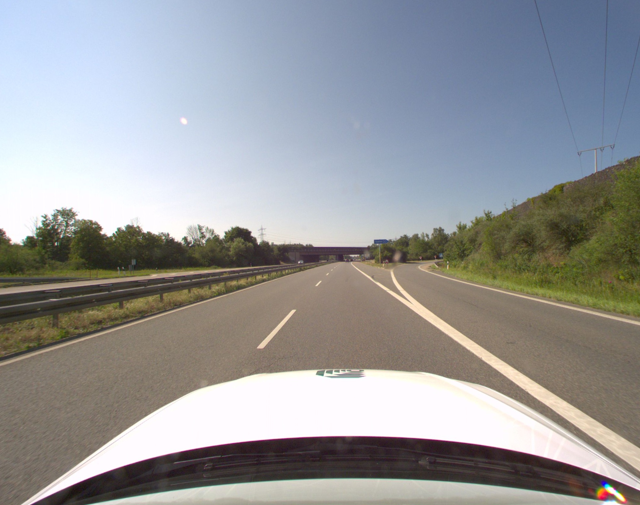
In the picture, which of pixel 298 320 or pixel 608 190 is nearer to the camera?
pixel 298 320

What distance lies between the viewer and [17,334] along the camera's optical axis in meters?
6.82

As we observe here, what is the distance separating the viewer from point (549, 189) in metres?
24.0

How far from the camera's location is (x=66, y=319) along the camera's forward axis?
755 cm

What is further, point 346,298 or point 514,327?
point 346,298

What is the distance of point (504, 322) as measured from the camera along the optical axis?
21.7 feet

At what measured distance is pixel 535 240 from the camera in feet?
64.0

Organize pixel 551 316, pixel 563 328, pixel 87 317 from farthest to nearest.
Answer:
pixel 87 317 → pixel 551 316 → pixel 563 328

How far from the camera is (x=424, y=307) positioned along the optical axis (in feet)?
29.2

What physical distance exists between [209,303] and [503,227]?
24.8 metres

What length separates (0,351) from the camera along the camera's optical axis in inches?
215

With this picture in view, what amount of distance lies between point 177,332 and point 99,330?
188cm

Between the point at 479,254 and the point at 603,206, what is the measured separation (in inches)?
643

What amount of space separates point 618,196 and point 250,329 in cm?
1743

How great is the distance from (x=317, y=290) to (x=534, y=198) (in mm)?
25010

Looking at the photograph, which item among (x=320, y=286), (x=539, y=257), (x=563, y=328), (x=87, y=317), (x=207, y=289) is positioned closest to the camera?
(x=563, y=328)

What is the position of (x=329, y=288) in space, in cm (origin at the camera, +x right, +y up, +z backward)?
(52, -187, -1521)

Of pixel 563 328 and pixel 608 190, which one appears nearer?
pixel 563 328

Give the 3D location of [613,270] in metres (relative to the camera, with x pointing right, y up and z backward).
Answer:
(12.76, -0.77, -12.04)

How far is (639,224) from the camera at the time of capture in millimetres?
11339

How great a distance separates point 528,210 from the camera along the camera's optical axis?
2381 centimetres

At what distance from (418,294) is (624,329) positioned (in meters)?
6.58

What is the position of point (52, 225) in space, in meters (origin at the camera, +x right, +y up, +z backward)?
(-70.62, 7.04, -82.46)
